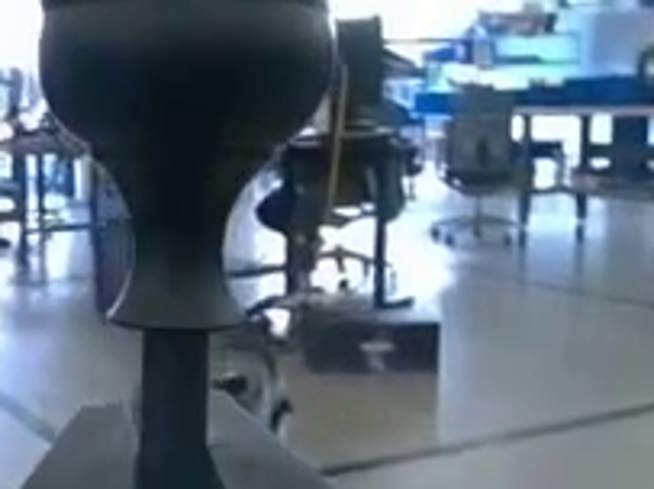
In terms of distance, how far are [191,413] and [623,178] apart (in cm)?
606.5

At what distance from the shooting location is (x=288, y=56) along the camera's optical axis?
0.088m

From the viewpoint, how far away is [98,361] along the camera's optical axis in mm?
4167

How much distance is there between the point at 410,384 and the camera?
163.20 inches

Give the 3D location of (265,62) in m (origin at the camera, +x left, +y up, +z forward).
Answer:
(0.005, 0.015, 0.087)

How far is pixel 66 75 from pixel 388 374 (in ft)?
13.833

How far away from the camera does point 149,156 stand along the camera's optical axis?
88 mm

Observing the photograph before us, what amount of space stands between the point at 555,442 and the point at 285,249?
1.624 metres

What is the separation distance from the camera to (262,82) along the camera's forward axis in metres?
0.087

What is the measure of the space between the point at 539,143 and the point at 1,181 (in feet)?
9.247

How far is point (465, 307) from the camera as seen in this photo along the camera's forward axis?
5374 millimetres

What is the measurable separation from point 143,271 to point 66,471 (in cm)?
1.9

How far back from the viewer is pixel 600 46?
587.7 cm

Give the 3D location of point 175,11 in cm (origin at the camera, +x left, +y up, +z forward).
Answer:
(1.2, 1.9, 8.4)

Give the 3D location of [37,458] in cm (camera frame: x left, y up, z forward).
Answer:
(89.2, -66.9, 312.7)

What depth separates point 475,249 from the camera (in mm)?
6022

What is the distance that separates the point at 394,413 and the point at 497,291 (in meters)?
1.898

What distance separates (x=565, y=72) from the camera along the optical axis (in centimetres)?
586.7
